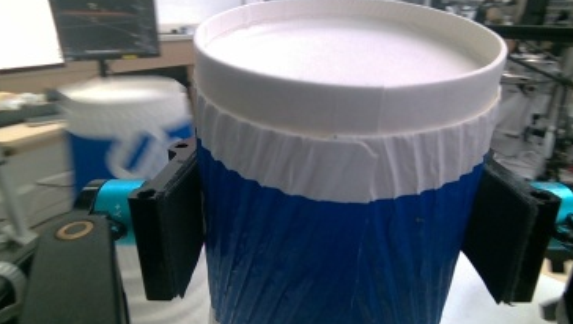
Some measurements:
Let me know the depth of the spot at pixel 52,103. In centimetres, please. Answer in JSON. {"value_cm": 144.9}
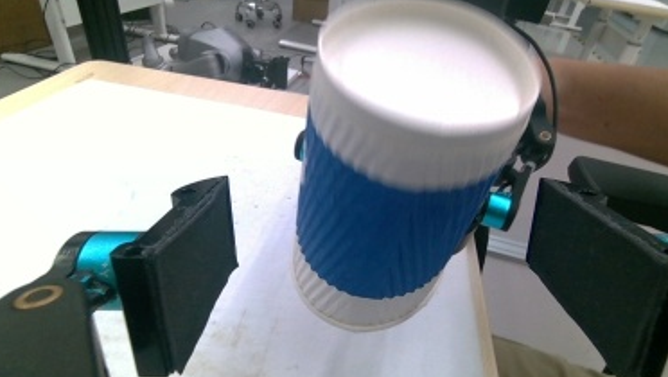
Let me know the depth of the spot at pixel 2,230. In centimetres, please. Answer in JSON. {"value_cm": 30.7}
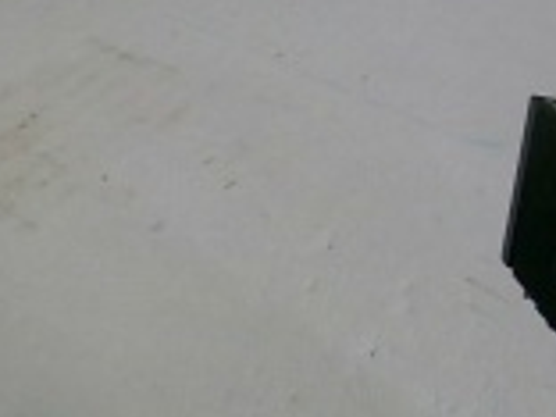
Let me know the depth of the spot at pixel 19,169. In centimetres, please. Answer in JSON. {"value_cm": 26.9}
